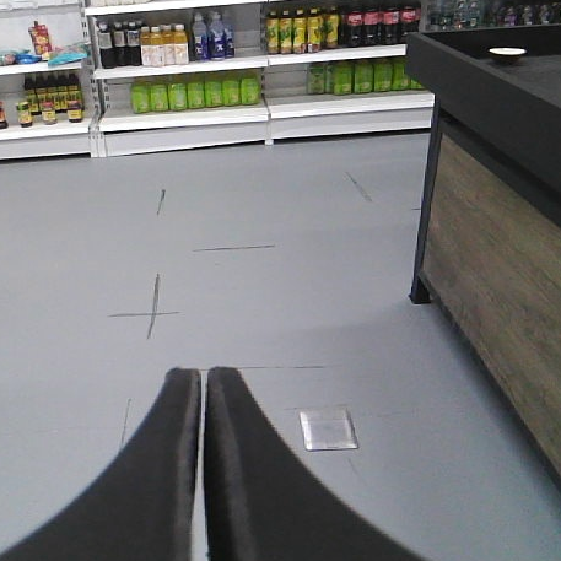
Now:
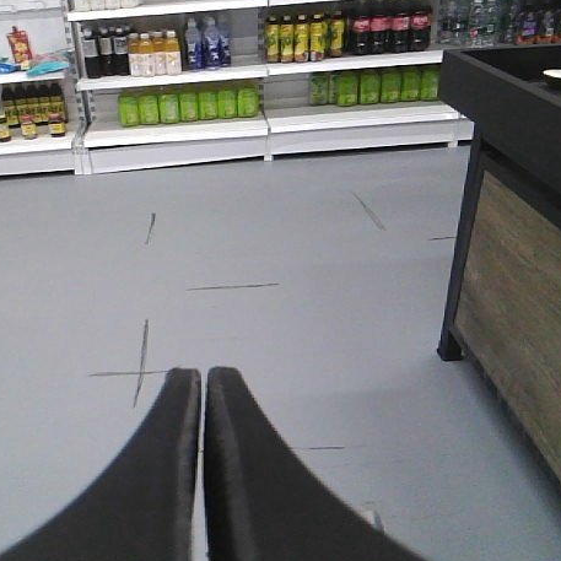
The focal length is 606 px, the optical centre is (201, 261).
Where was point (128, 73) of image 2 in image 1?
[140, 63]
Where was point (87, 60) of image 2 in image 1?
[103, 52]
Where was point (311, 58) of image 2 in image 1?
[308, 49]
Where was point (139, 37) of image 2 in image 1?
[150, 30]
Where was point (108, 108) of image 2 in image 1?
[121, 97]
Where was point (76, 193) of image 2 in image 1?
[93, 173]
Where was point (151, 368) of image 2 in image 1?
[162, 310]
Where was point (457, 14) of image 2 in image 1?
[443, 9]
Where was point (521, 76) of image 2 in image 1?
[472, 54]
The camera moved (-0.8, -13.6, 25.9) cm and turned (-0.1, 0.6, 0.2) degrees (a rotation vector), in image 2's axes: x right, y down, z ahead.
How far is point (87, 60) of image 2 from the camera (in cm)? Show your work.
Same point in image 1: (103, 52)
Lens distortion: small
Without the rotation = (103, 52) rotated by (0.1, -0.6, -0.2) degrees = (96, 51)
Parallax in x = 96 − 87 = 9 px, too small to triangulate
Depth ≈ 295.0 cm
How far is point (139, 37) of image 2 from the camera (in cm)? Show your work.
Same point in image 1: (150, 30)
Lens distortion: small
Without the rotation = (150, 30) rotated by (0.1, -0.6, -0.2) degrees = (143, 29)
Parallax in y = 29 − 37 = -8 px, too small to triangulate
Depth ≈ 284.8 cm
